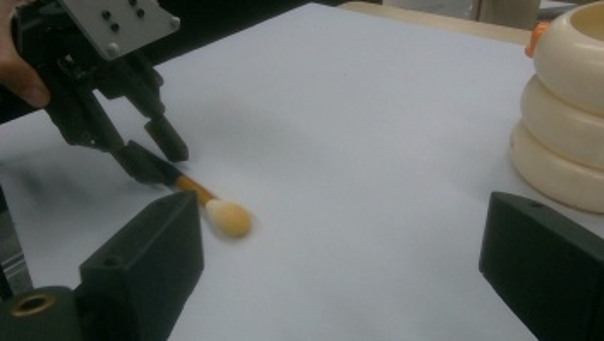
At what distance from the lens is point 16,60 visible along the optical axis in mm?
223

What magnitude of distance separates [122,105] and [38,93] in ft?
0.66

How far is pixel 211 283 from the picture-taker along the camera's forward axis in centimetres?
22.6

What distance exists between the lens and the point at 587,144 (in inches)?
7.97

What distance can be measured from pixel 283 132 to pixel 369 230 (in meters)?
0.14

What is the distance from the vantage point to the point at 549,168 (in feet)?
0.74

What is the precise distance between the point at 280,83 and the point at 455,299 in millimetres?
300

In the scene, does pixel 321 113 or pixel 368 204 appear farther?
pixel 321 113

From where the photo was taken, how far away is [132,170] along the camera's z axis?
294 millimetres

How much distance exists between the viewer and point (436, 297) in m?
0.20

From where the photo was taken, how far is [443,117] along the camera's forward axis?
1.075ft

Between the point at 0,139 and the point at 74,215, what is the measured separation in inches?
7.72

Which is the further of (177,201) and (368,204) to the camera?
(368,204)

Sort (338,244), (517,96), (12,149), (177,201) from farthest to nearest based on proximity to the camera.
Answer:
(12,149), (517,96), (338,244), (177,201)

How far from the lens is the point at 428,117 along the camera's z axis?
33.1cm

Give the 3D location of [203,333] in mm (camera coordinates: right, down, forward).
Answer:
(-54, 89, 201)

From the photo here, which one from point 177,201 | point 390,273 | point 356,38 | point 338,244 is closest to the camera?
point 177,201

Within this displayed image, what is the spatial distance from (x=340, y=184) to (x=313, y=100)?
0.13m

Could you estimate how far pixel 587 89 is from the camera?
19.0 cm

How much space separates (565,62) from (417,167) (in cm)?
11.4

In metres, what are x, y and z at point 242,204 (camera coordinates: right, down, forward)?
(-0.044, 0.025, 0.276)

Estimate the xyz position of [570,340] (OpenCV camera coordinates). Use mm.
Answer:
(53, 34, 71)
